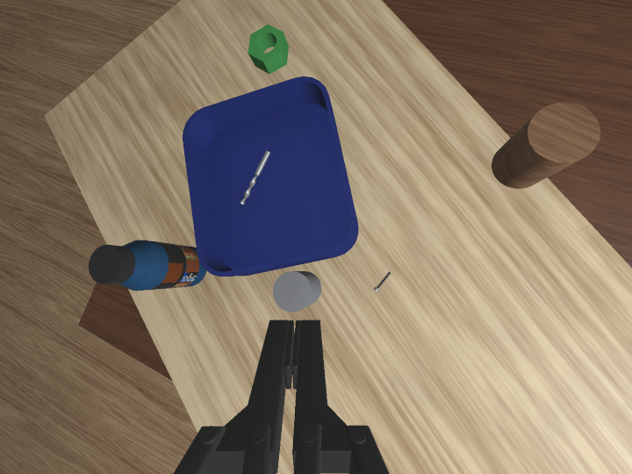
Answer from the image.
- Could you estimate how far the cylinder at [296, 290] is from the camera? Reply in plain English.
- The depth is 9.6 in.
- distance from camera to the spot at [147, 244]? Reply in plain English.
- The camera is 9.7 in from the spot at [147, 244].
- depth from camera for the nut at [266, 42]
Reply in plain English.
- 12.7 in from the camera.
